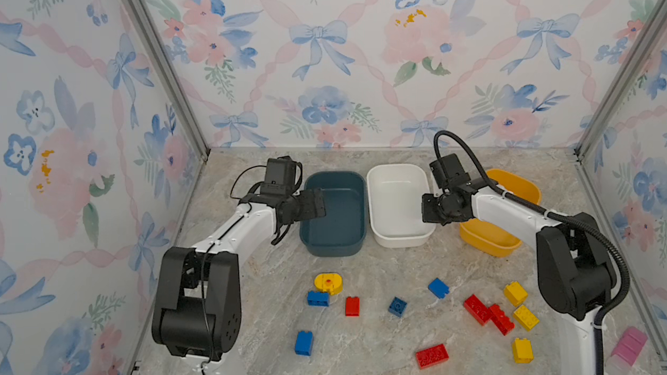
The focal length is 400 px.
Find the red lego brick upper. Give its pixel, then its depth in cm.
(472, 305), 90.2 cm
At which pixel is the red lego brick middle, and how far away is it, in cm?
(497, 317), 87.0 cm
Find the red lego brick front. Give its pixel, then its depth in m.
(432, 356), 0.833 m
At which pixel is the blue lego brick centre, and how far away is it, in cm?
(439, 289), 94.4 cm
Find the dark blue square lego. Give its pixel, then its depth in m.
(397, 307), 0.899 m
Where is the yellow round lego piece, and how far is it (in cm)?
(332, 283), 92.1 cm
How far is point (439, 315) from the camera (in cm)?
90.5
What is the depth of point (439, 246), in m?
1.032
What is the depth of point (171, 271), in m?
0.497
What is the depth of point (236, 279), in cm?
50.8
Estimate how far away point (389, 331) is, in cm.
88.1
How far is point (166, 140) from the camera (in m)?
1.067
